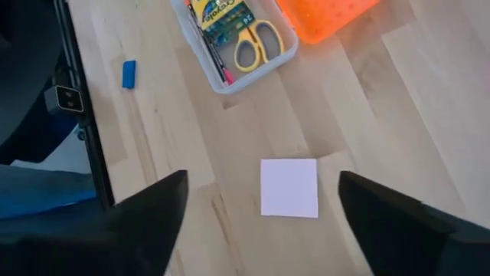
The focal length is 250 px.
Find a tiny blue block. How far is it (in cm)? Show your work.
Location: (130, 64)
Edges: (129, 60), (129, 88)
Size in pixels = 88 - 60 = 28 px
Actual size ~ 4.9 cm
Depth = focal length * actual size / size in pixels = 250 * 4.9 / 28 = 43.8 cm
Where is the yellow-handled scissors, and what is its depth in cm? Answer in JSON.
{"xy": [250, 39], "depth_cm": 36.1}
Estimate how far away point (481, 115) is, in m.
0.285
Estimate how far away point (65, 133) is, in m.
0.902
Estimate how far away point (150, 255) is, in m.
0.071
